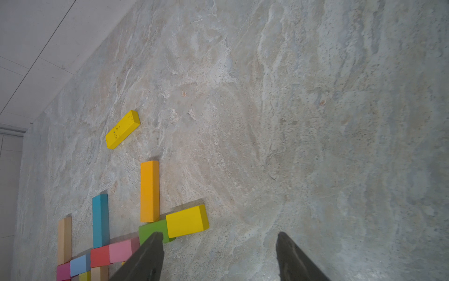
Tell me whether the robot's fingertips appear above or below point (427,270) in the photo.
The robot's fingertips appear above point (427,270) in the photo.
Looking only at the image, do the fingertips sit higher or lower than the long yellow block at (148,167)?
The fingertips are lower in the image.
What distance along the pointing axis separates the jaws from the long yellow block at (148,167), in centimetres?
Moving straight along its axis, the tool tip reaches the level of the long yellow block at (148,167) after 16.0 cm.
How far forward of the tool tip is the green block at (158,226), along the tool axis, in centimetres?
For the fingertips to be even with the green block at (158,226), the arm must advance 9.9 cm.
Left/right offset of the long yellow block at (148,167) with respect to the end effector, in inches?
Lining my fingers up with the long yellow block at (148,167) takes a sideways move of 4.6 in to the left.
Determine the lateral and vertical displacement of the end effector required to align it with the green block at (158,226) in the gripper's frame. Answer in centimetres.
In the gripper's frame, pointing the fingers straight at the green block at (158,226) calls for a shift of 9.0 cm to the left and 11.5 cm down.
